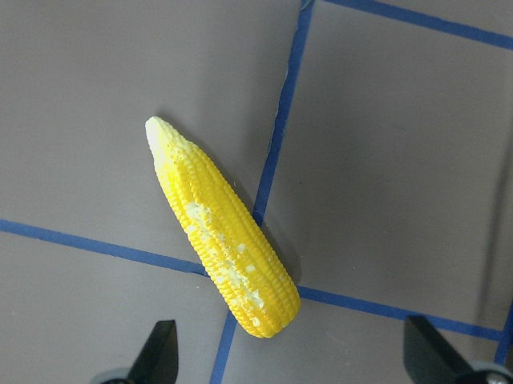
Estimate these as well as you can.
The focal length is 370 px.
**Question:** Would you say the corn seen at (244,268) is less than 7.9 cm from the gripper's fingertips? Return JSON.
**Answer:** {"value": false}

